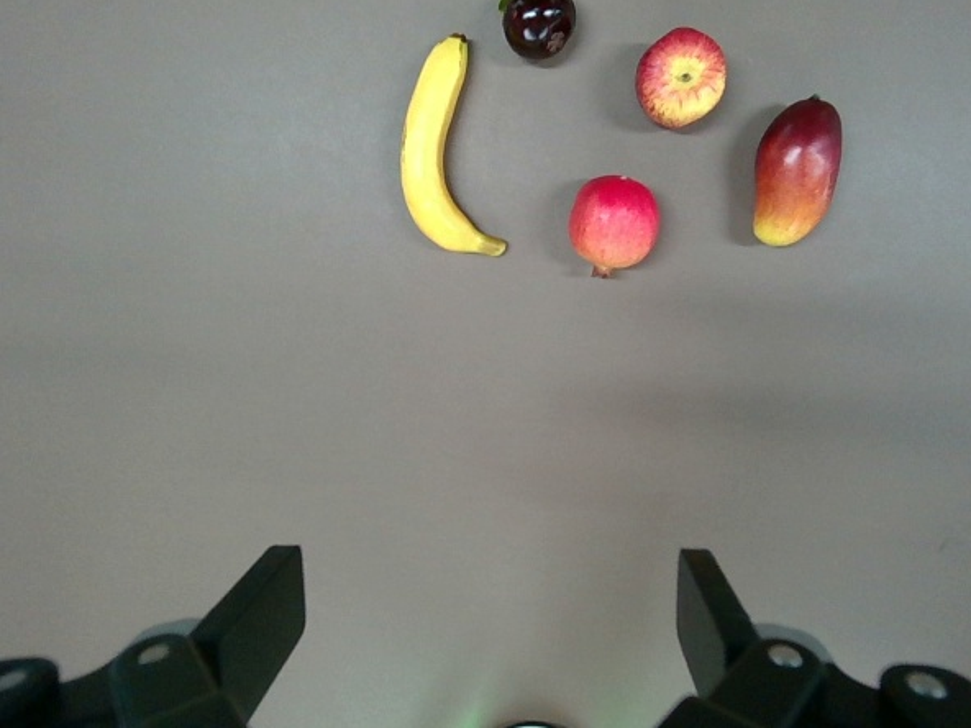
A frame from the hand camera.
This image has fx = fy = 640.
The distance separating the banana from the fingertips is 0.44 m.
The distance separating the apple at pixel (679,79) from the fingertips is 0.45 m.
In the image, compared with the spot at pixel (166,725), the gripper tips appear higher.
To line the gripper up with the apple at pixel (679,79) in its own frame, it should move 0.13 m right and 0.24 m up.
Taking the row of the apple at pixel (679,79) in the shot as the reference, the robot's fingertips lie below it.
